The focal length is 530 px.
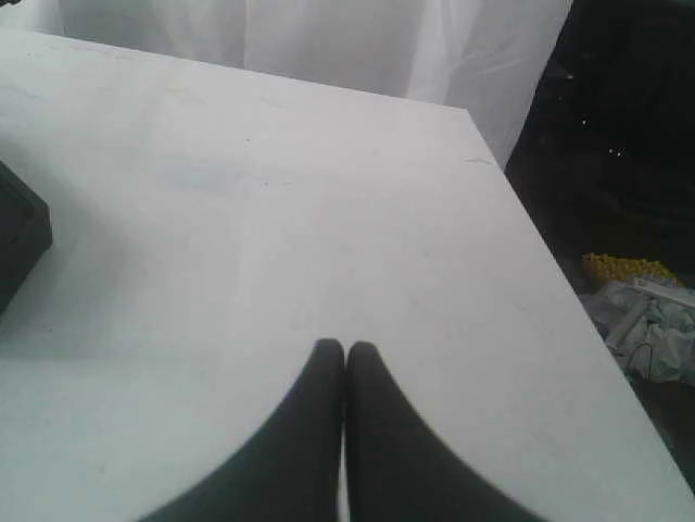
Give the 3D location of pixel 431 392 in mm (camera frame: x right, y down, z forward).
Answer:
(47, 84, 295)

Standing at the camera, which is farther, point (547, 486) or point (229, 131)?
point (229, 131)

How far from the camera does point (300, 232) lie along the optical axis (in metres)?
0.391

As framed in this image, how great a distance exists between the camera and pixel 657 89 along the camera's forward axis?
67.82 inches

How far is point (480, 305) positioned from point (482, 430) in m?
0.097

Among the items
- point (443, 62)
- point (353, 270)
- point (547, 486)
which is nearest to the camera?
point (547, 486)

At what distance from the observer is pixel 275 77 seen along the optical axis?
2.017 feet

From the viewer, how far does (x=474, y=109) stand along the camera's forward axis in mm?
685

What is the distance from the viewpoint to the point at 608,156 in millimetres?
1960

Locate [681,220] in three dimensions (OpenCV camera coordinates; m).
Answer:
(1.170, -0.067, 1.886)

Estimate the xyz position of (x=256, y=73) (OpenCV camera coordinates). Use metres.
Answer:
(-0.102, -0.191, 0.617)

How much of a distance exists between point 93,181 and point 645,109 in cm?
184.4

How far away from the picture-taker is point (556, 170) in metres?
1.979

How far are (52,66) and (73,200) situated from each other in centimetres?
24.4

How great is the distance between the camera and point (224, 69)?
60.9 cm

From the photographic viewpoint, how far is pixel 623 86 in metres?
1.743

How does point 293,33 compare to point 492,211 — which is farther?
point 293,33

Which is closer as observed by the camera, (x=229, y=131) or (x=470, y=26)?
(x=229, y=131)

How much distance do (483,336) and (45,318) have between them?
0.255 metres

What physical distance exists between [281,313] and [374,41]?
42.4cm

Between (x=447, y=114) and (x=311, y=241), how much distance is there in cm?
30.0

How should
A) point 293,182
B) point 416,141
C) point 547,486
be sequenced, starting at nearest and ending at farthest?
point 547,486 < point 293,182 < point 416,141

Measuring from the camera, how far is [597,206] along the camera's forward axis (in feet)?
6.202
